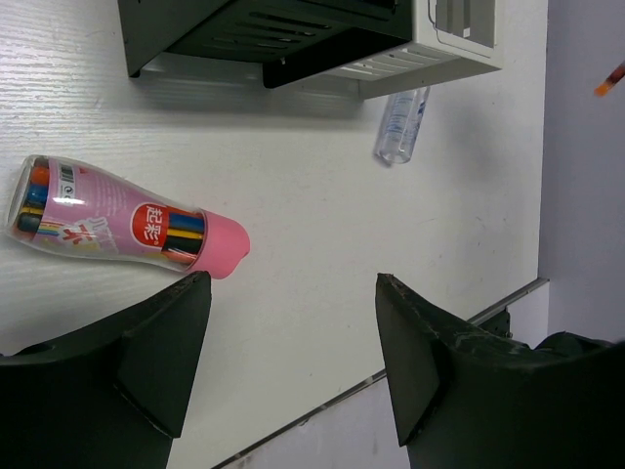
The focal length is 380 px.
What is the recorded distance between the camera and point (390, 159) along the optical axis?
1.307 ft

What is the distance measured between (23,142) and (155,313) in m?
0.168

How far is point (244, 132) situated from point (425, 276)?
11.35 inches

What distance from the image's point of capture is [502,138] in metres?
0.559

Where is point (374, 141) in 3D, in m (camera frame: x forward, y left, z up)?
(0.381, -0.069, 0.096)

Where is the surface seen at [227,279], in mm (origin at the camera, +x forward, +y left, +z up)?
(290, 59, -31)

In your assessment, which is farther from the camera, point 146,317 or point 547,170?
point 547,170

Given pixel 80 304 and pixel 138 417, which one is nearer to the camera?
pixel 138 417

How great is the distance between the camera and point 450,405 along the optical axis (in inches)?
2.79

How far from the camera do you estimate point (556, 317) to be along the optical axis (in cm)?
73.9

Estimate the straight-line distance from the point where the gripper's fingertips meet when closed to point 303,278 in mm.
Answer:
190

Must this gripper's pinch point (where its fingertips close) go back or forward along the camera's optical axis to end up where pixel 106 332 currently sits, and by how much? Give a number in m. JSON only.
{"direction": "back", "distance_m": 0.064}

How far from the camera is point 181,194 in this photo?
26.0 cm

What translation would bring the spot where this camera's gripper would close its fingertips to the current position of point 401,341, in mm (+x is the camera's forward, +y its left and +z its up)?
(-44, -32, -12)

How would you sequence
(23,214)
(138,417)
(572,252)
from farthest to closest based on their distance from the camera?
(572,252) > (23,214) > (138,417)

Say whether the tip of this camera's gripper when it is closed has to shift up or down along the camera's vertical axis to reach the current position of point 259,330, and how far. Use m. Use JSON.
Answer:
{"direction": "down", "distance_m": 0.059}

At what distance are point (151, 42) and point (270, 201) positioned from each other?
14.3cm

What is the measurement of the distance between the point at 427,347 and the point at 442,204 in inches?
16.50

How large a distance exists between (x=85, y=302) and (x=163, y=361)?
0.159 metres

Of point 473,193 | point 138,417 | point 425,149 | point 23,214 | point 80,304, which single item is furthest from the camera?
point 473,193

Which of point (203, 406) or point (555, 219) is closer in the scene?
point (203, 406)

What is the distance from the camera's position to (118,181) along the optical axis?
20.4 centimetres

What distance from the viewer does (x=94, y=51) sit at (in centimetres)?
21.9

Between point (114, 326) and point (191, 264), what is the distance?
145 mm

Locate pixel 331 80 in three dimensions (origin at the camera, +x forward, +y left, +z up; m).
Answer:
(0.336, -0.023, 0.139)

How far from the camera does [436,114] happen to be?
17.49 inches

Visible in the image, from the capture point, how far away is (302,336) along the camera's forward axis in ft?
1.131
